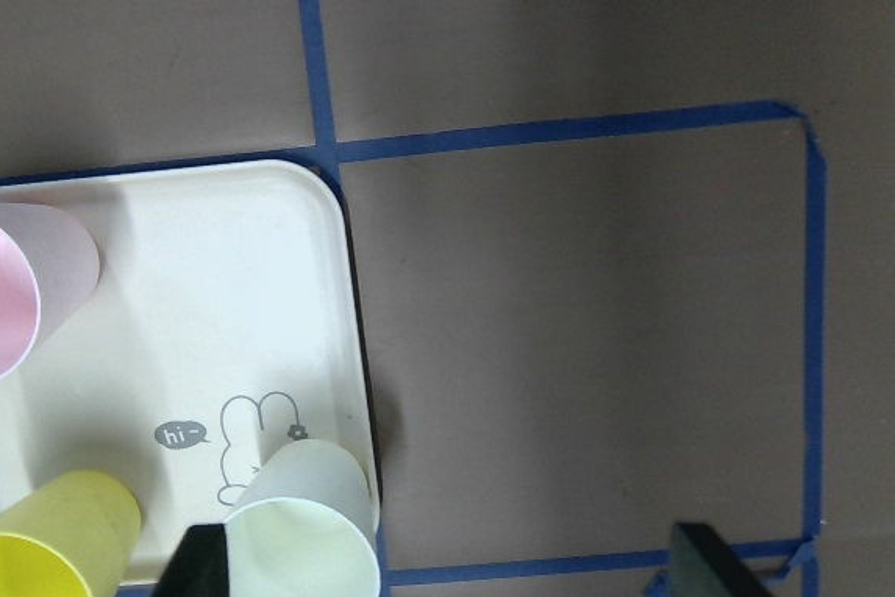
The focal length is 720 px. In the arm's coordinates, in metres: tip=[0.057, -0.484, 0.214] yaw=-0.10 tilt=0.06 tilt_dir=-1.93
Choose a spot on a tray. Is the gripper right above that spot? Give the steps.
Tray: at (210, 353)
Where the gripper would land: (432, 317)
Offset right in the image ≈ -0.117 m
Offset up in the image ≈ -0.017 m
Image right, in the arm's axes = (cos(yaw), sin(yaw)) = (cos(-0.10), sin(-0.10)) = (0.995, -0.100)
Image up, in the arm's axes = (-sin(yaw), cos(yaw)) = (0.100, 0.995)
Move = offset right · image right + offset up · image up = -0.117 · (0.995, -0.100) + (-0.017) · (0.100, 0.995) = (-0.118, -0.005) m
New position = tip + move = (0.057, -0.484) + (-0.118, -0.005) = (-0.061, -0.489) m
Distance to move = √((-0.118)² + (-0.005)²) = 0.118 m
Lined up (within 0.02 m)? 0.118 ≥ 0.02, so no
